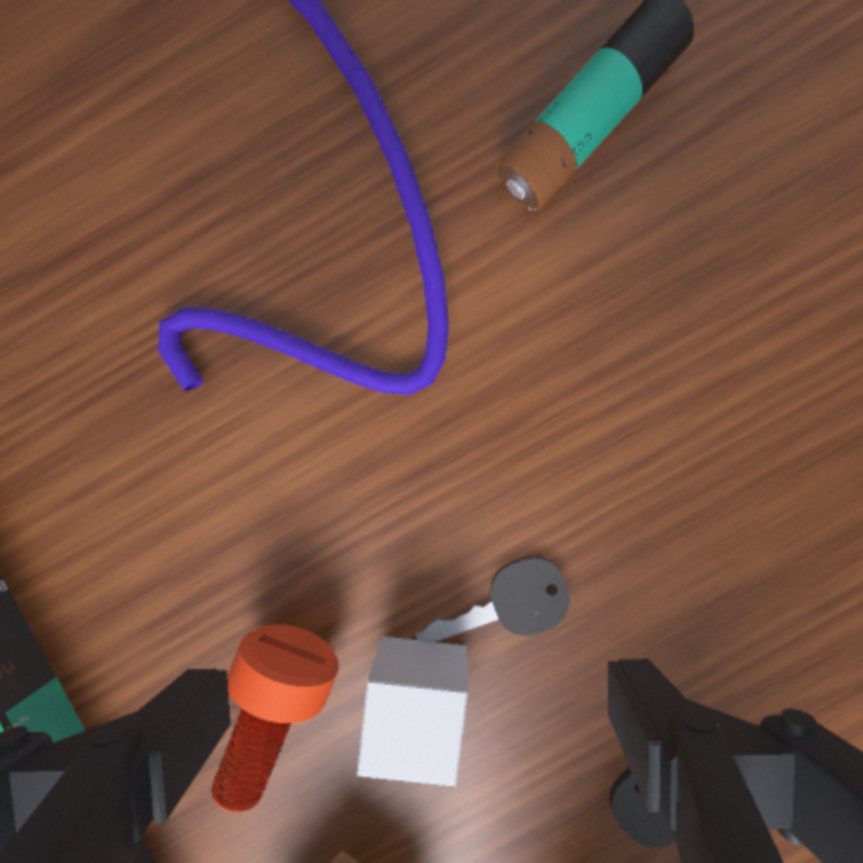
Are the gripper fingertips closer than 10 inches to the battery at (596, 101)? yep
Gripper needs to go left or right to reach the bolt at (270, 689)? left
Shift the hand to face pixel (707, 184): how much over and up or down? Round it. Say it as you would aloud. right three inches; up five inches
lateral delta fingertips to the key at (513, 603)
Round it. Say it as you would aloud. right one inch
What's the distance from the claw tips to the block at (414, 712)? Round it. Say it as you would aloud. two inches
